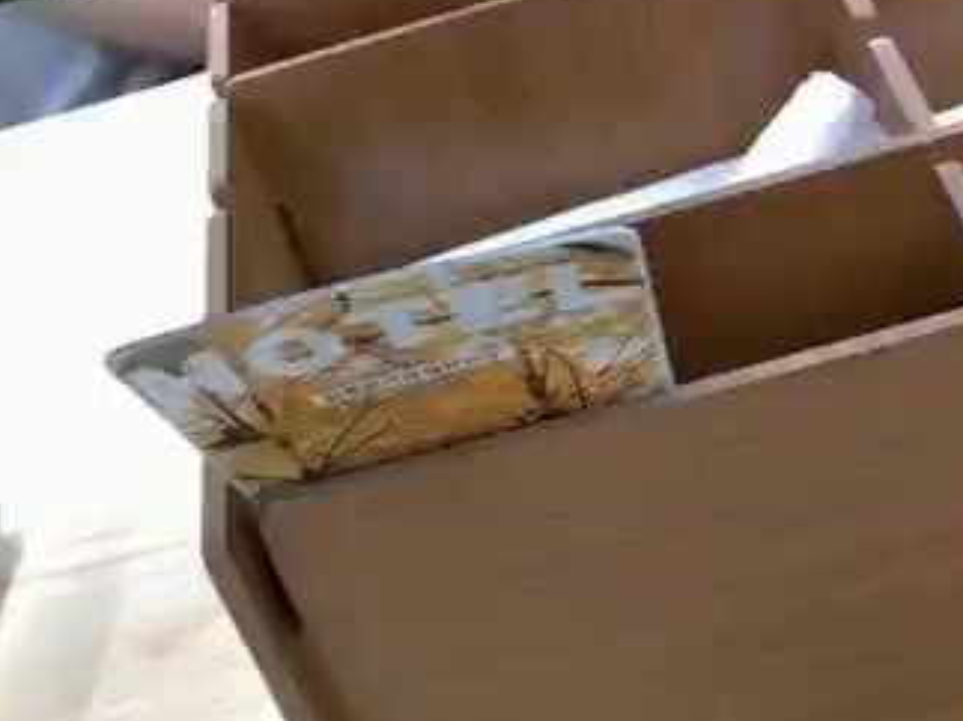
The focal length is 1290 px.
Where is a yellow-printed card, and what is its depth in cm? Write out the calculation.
Pixel: (395, 361)
Endpoints: (168, 420), (657, 301)
Size in the image = √((657 - 168)² + (420 - 301)²) = 503 px
Actual size ≈ 4.9 cm
Depth = focal length × actual size / size in the image = 1290 × 4.9 / 503 = 12.6 cm
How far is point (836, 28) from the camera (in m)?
0.18
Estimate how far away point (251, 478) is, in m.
0.14
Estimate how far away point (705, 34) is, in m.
0.19
